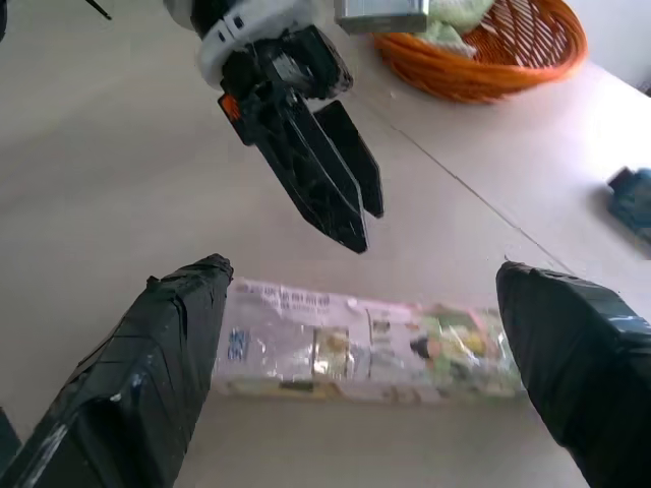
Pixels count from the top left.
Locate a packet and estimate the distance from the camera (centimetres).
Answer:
(366, 351), 22 cm
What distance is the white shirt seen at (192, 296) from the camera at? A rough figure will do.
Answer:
Not in this picture
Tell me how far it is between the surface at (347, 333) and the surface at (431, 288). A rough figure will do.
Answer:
10 cm
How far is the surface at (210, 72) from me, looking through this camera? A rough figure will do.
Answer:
19 cm
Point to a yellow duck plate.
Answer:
Yellow duck plate not found
